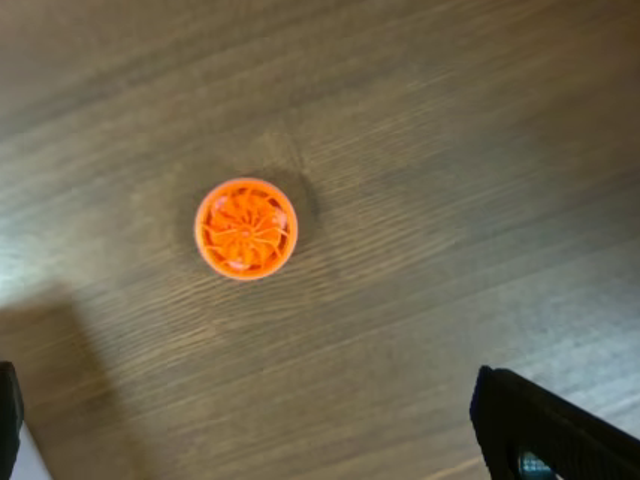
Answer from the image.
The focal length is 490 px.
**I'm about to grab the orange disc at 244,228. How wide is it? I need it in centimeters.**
5.2 centimeters.

